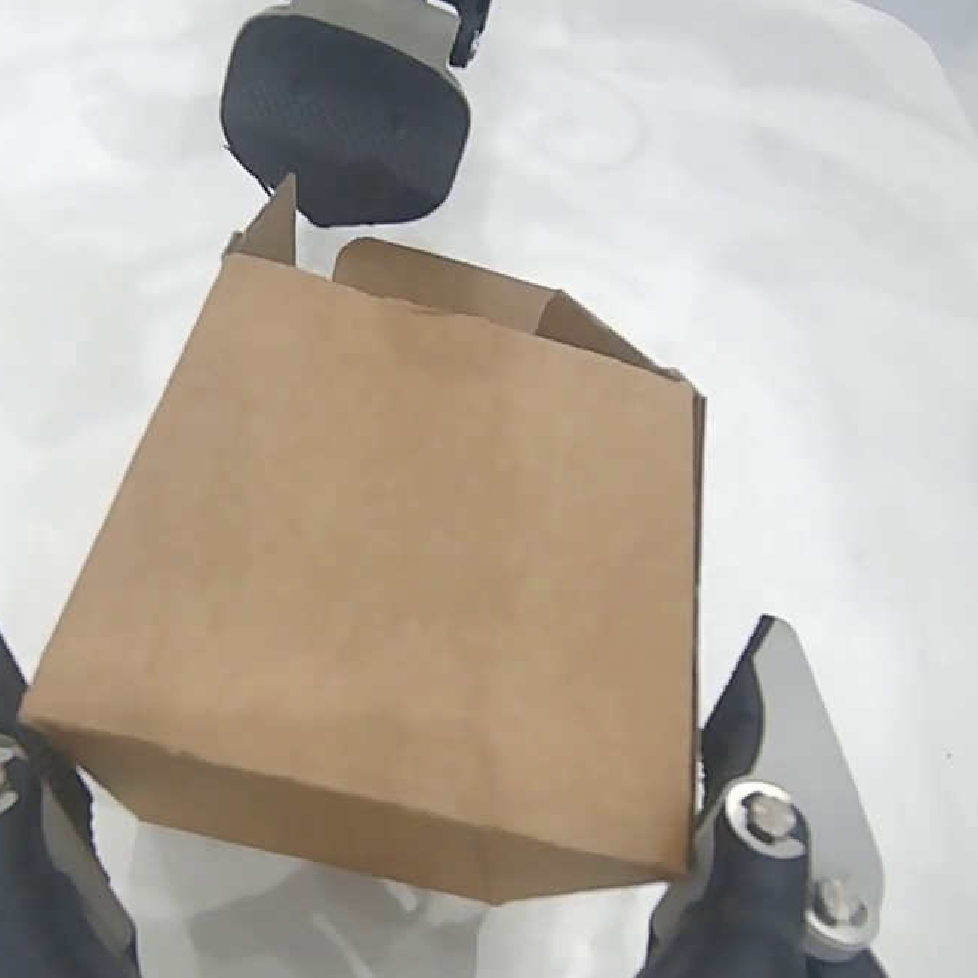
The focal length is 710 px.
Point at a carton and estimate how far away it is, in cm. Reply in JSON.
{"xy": [387, 599], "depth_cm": 9.2}
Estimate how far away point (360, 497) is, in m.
0.098
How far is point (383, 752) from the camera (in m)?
0.083
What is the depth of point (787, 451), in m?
0.229
